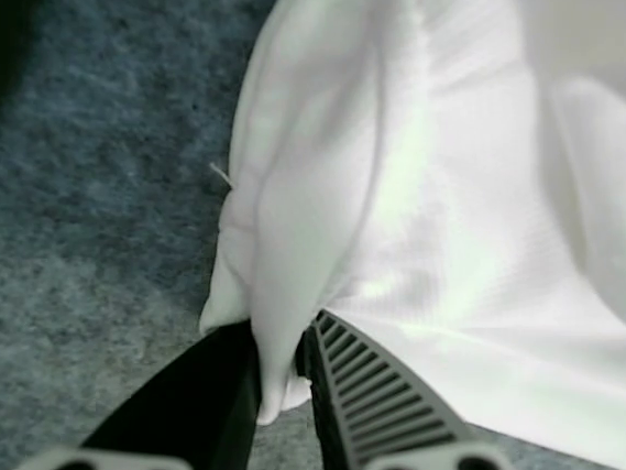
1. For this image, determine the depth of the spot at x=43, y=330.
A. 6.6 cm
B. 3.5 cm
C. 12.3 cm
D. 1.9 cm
C
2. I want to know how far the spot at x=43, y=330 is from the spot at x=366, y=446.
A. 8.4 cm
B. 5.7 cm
A
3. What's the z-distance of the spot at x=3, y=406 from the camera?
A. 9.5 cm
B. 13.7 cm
B
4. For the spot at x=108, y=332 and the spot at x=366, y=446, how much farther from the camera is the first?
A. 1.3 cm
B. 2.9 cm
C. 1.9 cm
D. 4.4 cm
B
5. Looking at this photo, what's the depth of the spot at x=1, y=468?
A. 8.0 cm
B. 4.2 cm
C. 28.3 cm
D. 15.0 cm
D
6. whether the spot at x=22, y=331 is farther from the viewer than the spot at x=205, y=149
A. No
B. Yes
B
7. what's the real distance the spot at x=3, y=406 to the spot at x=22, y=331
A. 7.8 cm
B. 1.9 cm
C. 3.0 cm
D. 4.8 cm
C
